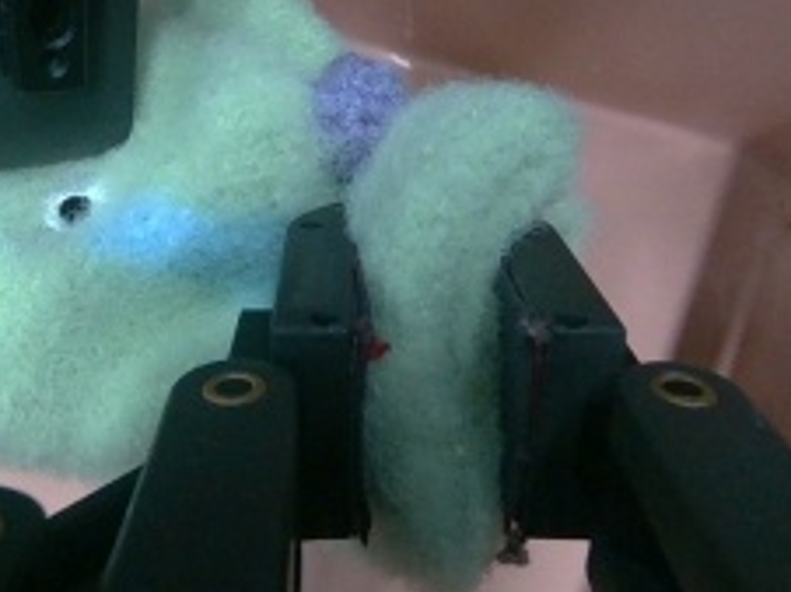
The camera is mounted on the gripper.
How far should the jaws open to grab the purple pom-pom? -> 10 mm
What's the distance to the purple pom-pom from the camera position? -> 96 mm
